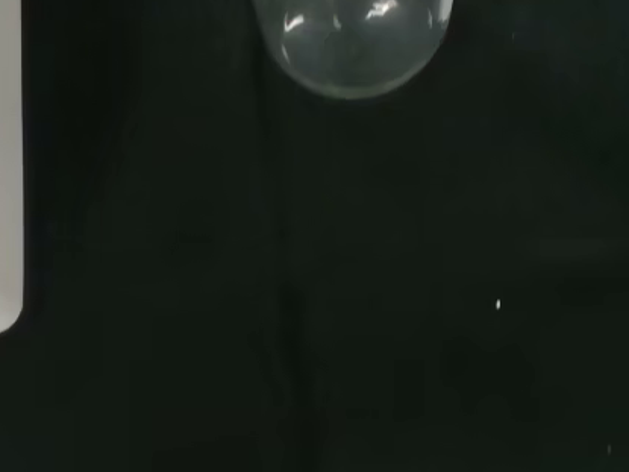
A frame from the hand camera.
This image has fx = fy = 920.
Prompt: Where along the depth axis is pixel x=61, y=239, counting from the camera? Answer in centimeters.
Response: Somewhere near 23.2 cm.

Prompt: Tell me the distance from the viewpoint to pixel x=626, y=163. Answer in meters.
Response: 0.232 m or so.

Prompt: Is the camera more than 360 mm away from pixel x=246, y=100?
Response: No

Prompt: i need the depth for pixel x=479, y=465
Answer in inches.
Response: It's about 8.3 in away.

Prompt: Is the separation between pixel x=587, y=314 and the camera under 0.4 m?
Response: Yes

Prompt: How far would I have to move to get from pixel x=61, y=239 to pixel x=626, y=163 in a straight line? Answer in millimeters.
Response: I'd say 141 mm.

